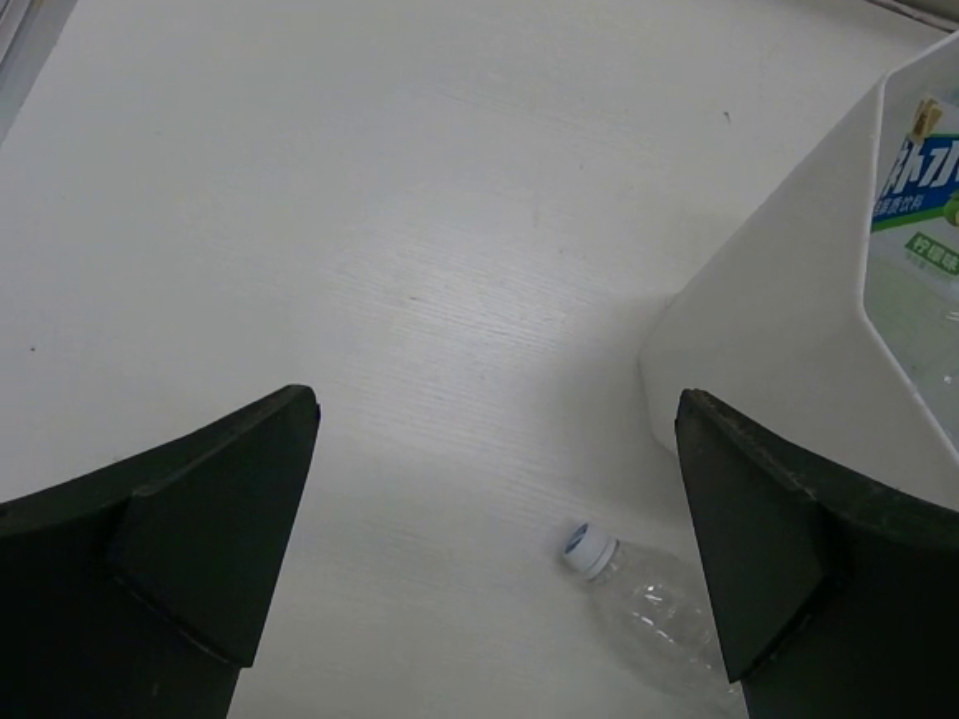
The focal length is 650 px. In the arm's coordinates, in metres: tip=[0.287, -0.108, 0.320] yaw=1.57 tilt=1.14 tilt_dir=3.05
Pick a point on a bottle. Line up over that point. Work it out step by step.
Bottle: at (652, 602)
Going straight down, the gripper lands at: (417, 460)
Offset right in the image ≈ 0.164 m
Offset up in the image ≈ -0.094 m
Image right, in the arm's axes = (cos(yaw), sin(yaw)) = (cos(1.57), sin(1.57)) = (0.001, 1.000)
Image up, in the arm's axes = (-sin(yaw), cos(yaw)) = (-1.000, 0.001)
Move = offset right × image right + offset up × image up = 0.164 × (0.001, 1.000) + (-0.094) × (-1.000, 0.001) = (0.094, 0.164) m
Target = tip + move = (0.287, -0.108) + (0.094, 0.164) = (0.381, 0.056) m
Distance to move = √(0.094² + 0.164²) = 0.189 m
Lined up already (within 0.02 m)? 0.189 ≥ 0.02, so no
